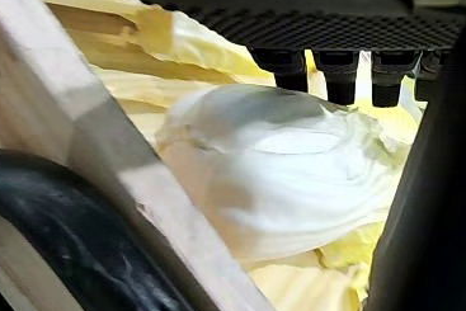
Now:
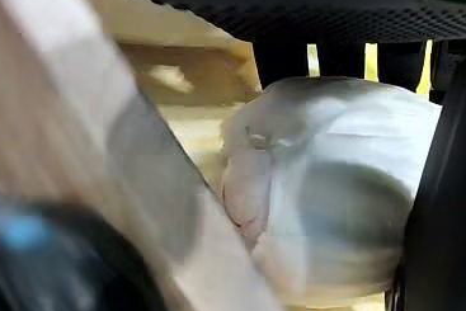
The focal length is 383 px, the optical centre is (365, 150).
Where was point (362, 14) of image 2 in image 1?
on the gripper
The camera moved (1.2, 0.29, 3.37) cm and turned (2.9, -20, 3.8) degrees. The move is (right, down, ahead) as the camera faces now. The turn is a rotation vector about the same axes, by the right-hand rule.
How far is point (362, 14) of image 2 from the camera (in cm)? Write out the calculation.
In image 1: it moves with the camera, so can't triangulate
Estimated depth ≈ 6.8 cm
